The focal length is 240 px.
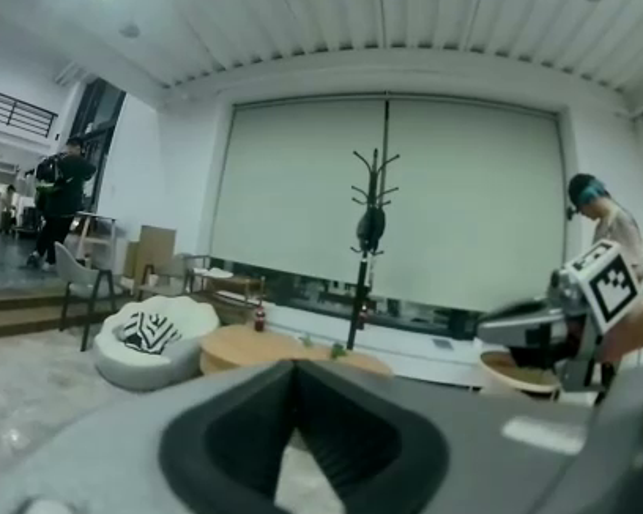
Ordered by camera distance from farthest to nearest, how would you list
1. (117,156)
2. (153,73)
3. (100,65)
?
(117,156) → (153,73) → (100,65)

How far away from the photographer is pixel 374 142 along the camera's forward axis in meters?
2.050

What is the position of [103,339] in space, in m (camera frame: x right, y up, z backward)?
(-1.385, -0.571, -1.130)

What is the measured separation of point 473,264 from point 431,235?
1.417ft

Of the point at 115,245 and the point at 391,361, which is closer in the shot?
the point at 391,361

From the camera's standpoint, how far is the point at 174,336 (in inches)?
56.40

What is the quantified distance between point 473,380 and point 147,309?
102.52 inches

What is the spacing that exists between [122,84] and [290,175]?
2.402m

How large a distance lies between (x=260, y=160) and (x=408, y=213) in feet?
5.114

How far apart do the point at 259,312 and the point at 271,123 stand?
1.991m

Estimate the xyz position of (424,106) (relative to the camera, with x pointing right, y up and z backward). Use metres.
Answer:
(1.001, 1.382, -1.929)

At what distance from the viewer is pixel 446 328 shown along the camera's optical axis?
82.70 inches

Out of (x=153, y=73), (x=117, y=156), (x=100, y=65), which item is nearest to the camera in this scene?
(x=100, y=65)

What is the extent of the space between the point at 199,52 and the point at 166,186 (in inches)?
61.88

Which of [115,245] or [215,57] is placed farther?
[115,245]

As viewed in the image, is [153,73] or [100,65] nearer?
[100,65]

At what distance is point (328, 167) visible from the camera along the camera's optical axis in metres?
2.148

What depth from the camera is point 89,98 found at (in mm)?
3536

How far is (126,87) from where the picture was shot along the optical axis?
187.2 cm

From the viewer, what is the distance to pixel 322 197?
2.164m

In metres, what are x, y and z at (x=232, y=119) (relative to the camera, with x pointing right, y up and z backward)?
(-1.016, 1.626, -2.395)

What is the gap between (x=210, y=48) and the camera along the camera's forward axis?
1731 millimetres

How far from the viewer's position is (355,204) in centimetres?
210.0
